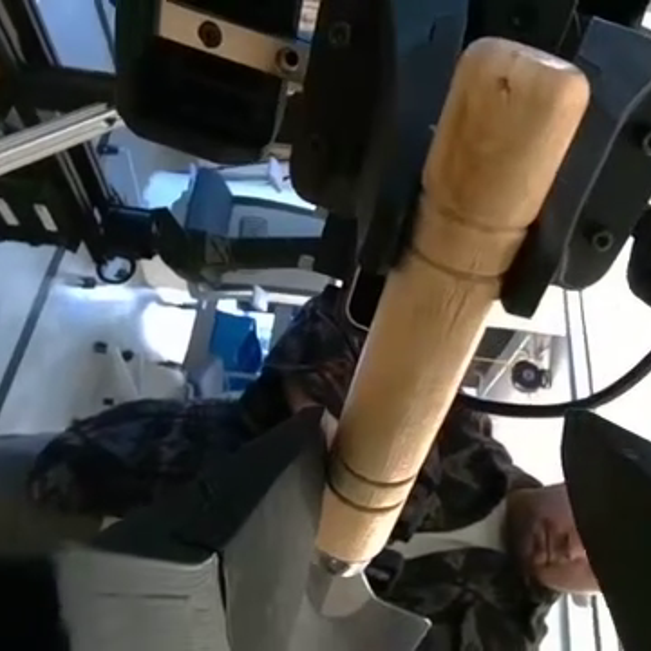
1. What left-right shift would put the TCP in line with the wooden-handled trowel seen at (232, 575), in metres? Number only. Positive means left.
0.026
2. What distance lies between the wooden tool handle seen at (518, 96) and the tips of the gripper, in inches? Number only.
2.5
